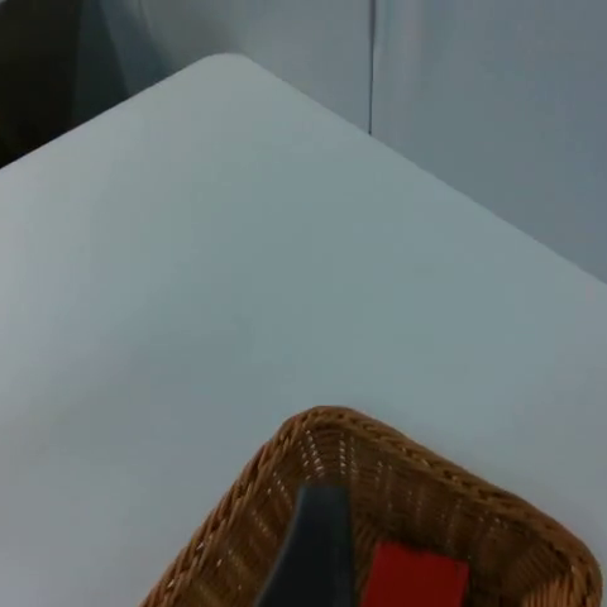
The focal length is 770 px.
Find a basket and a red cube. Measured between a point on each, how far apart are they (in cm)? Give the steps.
Basket: pixel (248, 506), depth ≈ 44.2 cm
Red cube: pixel (412, 579), depth ≈ 41.0 cm
Difference in the image plane ≈ 9.3 cm
Depth difference = 44.2 - 41.0 = 3.2 cm
Straight-line distance = √(difference in the image plane² + depth difference²) = √(9.3² + 3.2²) = 9.8 cm
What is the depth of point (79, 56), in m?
1.191
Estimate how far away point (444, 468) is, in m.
0.444
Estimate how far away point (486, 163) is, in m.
0.626
